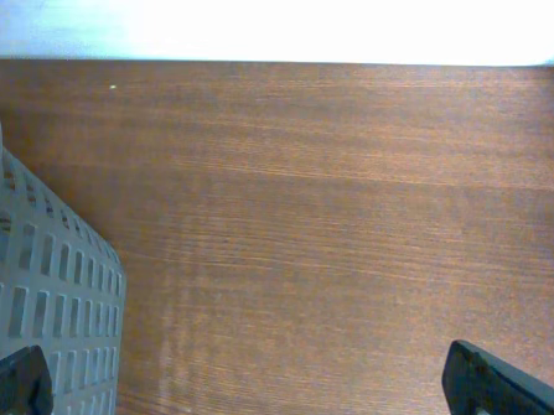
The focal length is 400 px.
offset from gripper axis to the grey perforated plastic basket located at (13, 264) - 12.7cm left, then 4.3cm down
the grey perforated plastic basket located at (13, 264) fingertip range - 17.6cm
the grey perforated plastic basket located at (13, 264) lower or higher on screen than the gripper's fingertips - higher
